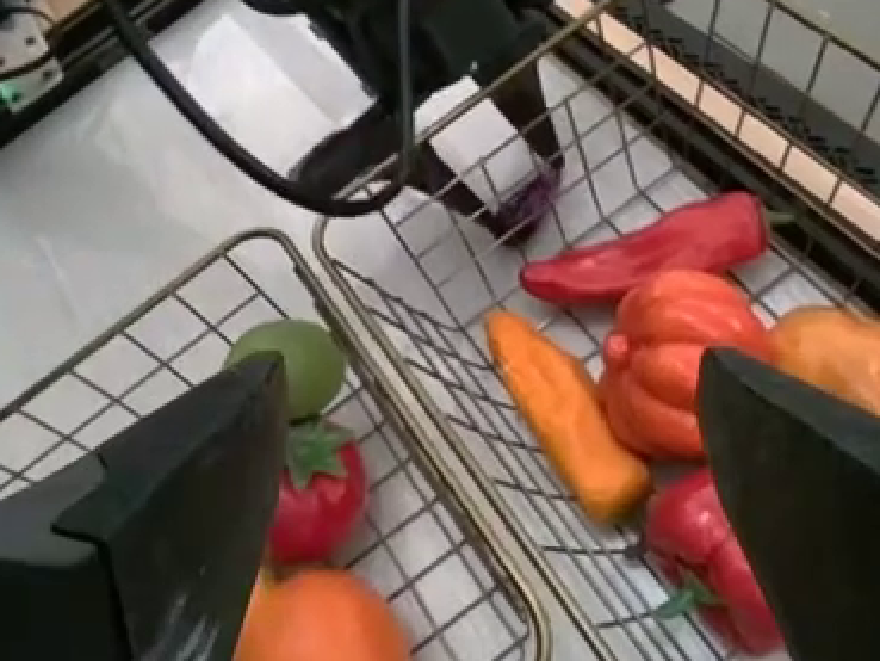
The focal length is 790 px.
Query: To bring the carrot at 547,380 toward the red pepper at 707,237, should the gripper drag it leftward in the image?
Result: No
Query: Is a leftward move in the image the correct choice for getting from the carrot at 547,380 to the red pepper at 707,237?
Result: No
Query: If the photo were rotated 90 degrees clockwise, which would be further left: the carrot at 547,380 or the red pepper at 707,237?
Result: The carrot
